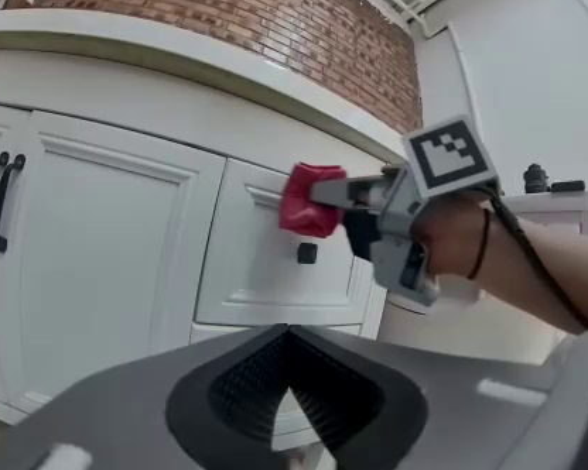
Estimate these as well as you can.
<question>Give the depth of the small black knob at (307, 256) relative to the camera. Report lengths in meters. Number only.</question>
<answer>0.310</answer>
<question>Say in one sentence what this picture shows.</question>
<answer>A hand-held gripper with a square black-and-white marker on it holds a pink cloth up against white cabinetry.</answer>
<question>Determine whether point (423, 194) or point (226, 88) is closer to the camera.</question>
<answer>point (423, 194)</answer>
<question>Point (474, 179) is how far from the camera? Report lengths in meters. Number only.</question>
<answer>0.133</answer>
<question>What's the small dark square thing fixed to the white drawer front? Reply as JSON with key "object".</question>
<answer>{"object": "drawer knob"}</answer>
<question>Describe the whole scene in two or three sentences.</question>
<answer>White cabinets with panelled fronts and dark hardware fill most of the view, with a brick-patterned wall above them. On the right, an arm reaches in with a gripper device holding a pinkish-red cloth near one of the fronts. The dark jaws of the camera's own gripper are at the bottom of the frame.</answer>
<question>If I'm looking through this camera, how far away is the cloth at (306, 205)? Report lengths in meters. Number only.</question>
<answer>0.260</answer>
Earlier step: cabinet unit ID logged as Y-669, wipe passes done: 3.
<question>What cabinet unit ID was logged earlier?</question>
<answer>The logged cabinet unit ID was Y-669.</answer>
